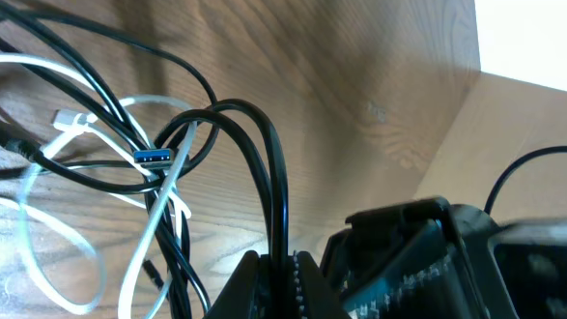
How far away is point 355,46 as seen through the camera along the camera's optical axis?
1.290 feet

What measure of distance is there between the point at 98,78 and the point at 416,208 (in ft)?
0.64

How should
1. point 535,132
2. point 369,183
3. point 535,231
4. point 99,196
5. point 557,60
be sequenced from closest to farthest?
point 535,231 < point 99,196 < point 369,183 < point 557,60 < point 535,132

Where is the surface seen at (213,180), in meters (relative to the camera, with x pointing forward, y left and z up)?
(0.309, 0.069, -0.020)

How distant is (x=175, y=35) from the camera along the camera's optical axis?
220 millimetres

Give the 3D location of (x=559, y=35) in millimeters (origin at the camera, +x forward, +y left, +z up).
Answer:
(659, -579, 260)

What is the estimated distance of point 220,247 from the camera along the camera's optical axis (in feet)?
1.19

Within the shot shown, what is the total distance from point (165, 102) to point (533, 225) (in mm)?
238

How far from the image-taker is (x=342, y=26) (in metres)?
0.36

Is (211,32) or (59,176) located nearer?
(59,176)

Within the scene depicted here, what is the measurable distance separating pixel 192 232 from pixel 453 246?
241 millimetres

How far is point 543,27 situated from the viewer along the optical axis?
659mm

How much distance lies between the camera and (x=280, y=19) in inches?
11.25

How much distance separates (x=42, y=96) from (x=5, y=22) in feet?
0.13

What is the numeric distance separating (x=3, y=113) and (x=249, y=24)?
180mm

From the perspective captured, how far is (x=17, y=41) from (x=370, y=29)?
36.2 centimetres

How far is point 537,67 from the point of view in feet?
2.56

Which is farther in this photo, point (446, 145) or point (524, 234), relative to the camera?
point (446, 145)

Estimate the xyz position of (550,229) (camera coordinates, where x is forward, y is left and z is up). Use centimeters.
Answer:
(13.7, -11.6, -3.0)

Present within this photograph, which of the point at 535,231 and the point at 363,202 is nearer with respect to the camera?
the point at 535,231

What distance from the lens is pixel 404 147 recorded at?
0.70 meters

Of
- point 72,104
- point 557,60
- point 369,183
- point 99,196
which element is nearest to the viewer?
point 72,104

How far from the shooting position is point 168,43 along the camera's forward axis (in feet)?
0.72
